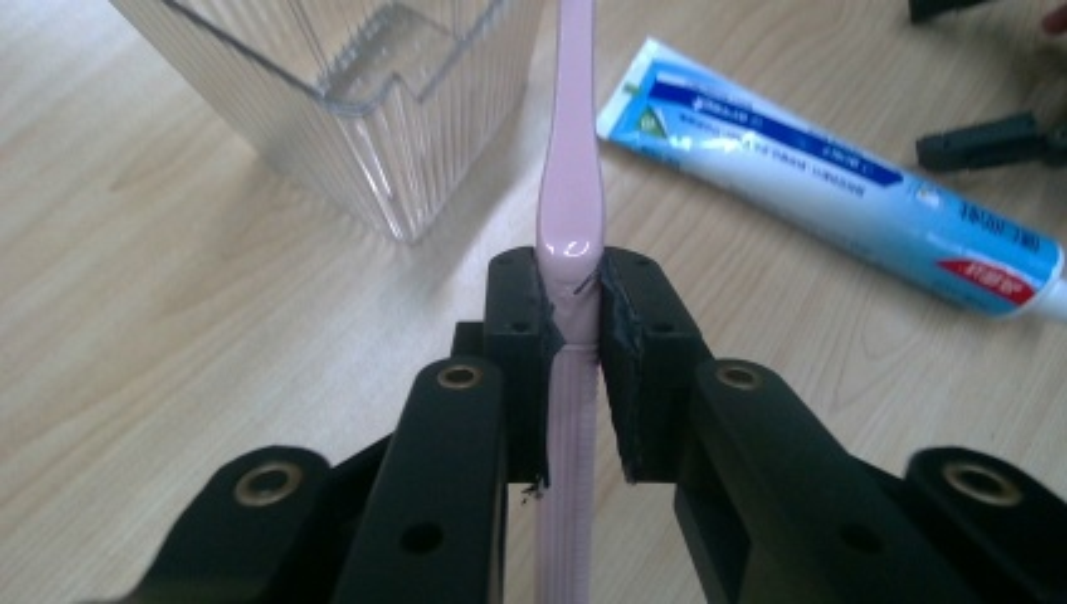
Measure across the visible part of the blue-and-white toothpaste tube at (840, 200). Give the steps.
Actual size ≈ 3.7 cm
Endpoints: (823, 236), (864, 152)
Size in the image = √((864 − 823)² + (236 − 152)²) = 93 px
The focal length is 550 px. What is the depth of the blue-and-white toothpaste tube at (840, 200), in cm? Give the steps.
Distance = focal length × actual size ÷ size in the image = 550 × 3.7 ÷ 93 = 21.9 cm
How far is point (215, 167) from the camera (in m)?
0.229
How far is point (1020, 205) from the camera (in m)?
0.262
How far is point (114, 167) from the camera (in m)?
0.224
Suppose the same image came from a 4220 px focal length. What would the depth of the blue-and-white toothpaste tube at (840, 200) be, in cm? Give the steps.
Distance = focal length × actual size ÷ size in the image = 4220 × 3.7 ÷ 93 = 167.9 cm
